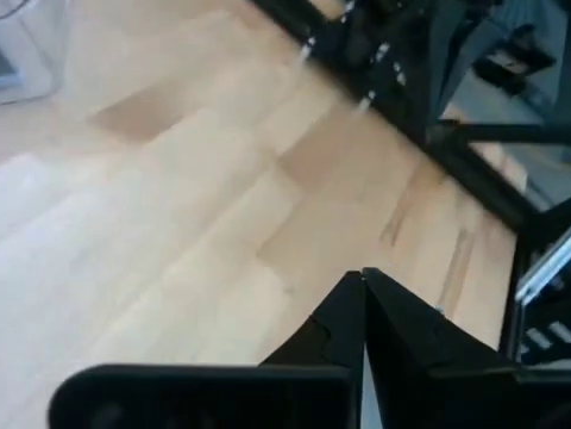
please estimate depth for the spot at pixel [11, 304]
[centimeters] 26.6
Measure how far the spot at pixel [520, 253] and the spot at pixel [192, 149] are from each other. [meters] 0.484
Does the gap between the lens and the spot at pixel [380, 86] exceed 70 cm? no
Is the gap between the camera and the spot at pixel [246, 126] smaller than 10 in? no
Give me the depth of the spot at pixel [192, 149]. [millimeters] 389
